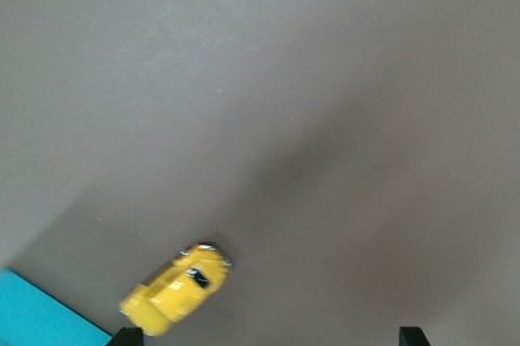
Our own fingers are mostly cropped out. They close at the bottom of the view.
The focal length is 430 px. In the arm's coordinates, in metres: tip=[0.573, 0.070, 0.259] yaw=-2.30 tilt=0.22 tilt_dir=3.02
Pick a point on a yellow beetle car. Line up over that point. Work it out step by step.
Yellow beetle car: at (170, 294)
Spot straight below the gripper: (254, 165)
Offset right in the picture ≈ -0.083 m
Offset up in the picture ≈ -0.109 m
Picture right, in the arm's axes = (cos(yaw), sin(yaw)) = (cos(-2.30), sin(-2.30)) = (-0.666, -0.746)
Picture up, in the arm's axes = (-sin(yaw), cos(yaw)) = (0.746, -0.666)
Move = offset right × picture right + offset up × picture up = -0.083 × (-0.666, -0.746) + (-0.109) × (0.746, -0.666) = (-0.026, 0.135) m
Goal = tip + move = (0.573, 0.070) + (-0.026, 0.135) = (0.547, 0.205) m
Distance to move = √((-0.026)² + 0.135²) = 0.137 m
Already lined up (within 0.02 m)? 0.137 ≥ 0.02, so no
